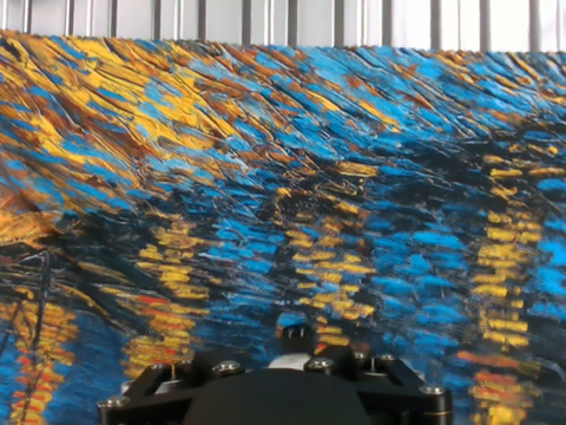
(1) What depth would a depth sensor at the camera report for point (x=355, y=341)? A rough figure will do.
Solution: 45 cm
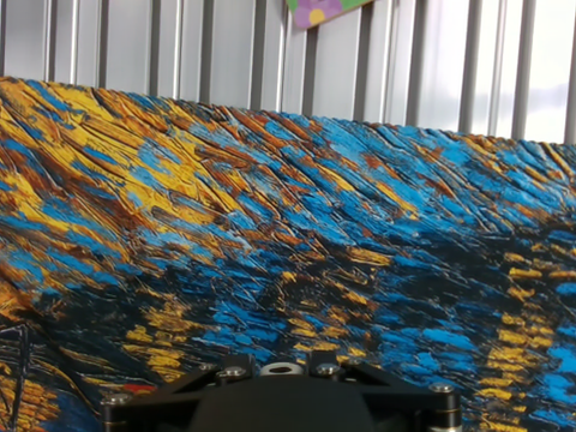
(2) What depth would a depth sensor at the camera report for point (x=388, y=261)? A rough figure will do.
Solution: 43 cm
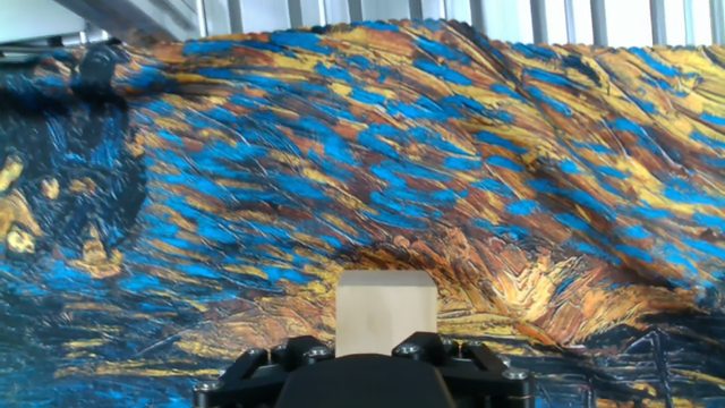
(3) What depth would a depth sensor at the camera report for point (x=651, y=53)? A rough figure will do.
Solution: 35 cm
